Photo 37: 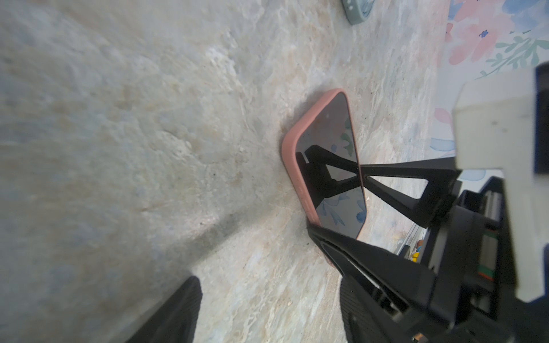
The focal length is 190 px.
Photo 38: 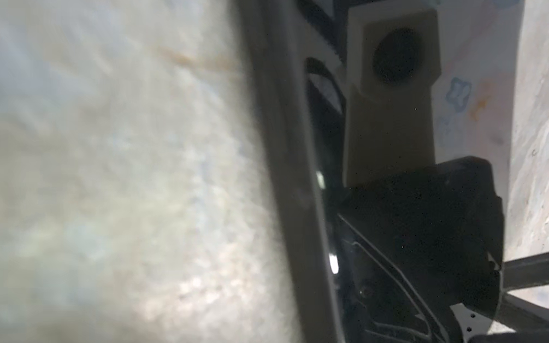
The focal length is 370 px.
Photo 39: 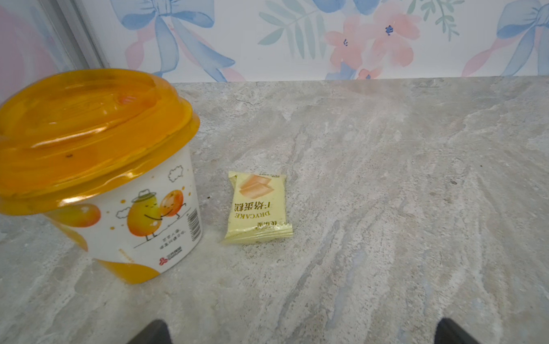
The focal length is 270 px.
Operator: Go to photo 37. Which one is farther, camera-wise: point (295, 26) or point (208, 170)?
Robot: point (295, 26)
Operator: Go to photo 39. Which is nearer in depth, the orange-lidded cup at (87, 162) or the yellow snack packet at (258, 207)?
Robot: orange-lidded cup
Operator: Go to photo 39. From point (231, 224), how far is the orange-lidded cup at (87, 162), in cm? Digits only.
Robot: 10
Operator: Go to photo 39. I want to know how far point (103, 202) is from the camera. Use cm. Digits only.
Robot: 15
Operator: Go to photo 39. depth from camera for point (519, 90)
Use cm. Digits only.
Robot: 36
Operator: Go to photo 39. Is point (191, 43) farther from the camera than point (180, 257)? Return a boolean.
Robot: true
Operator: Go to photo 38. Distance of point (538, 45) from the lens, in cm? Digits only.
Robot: 14
